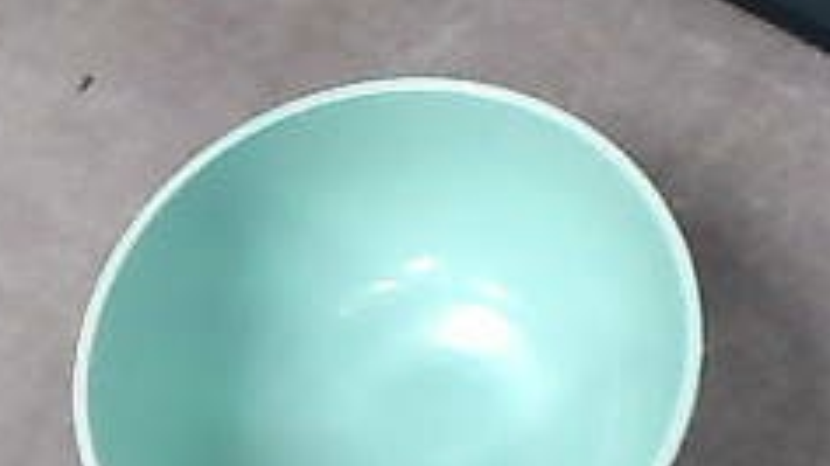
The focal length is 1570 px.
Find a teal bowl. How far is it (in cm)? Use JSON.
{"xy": [390, 366], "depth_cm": 35.0}
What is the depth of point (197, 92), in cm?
40.5
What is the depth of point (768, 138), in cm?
35.1
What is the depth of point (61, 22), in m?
0.429
